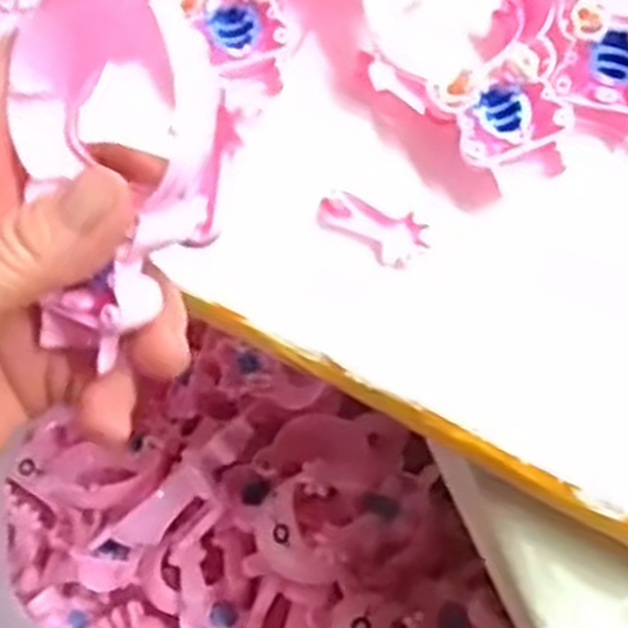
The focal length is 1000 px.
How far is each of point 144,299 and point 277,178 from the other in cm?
10.3

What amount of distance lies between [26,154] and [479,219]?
0.15 metres

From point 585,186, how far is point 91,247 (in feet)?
0.58

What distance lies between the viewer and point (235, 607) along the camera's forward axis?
566 millimetres

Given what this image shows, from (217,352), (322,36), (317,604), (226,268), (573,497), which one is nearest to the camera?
(573,497)

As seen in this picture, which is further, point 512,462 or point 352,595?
point 352,595

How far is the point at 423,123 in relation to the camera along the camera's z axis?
33.8 centimetres

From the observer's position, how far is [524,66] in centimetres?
31.7

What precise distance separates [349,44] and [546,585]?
0.20 m

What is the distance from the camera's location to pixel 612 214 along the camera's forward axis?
0.33 m

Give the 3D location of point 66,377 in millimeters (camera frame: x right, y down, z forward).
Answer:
(-66, 17, 268)

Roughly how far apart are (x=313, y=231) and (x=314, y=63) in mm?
65

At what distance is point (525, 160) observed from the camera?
316mm

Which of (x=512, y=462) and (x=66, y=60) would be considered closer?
(x=66, y=60)

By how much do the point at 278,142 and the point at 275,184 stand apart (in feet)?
0.05

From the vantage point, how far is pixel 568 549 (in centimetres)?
32.6

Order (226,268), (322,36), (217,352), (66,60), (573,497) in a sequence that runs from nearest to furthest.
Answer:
(66,60)
(573,497)
(226,268)
(322,36)
(217,352)

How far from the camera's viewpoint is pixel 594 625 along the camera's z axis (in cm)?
31.9

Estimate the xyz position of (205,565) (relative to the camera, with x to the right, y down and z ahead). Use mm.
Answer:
(-61, 142, 568)

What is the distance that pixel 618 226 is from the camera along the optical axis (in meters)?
0.33

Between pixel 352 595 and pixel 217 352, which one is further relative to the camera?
pixel 217 352

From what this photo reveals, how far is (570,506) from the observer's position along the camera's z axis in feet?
0.97

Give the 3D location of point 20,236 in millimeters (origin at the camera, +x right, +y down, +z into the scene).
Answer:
(-66, -17, 225)
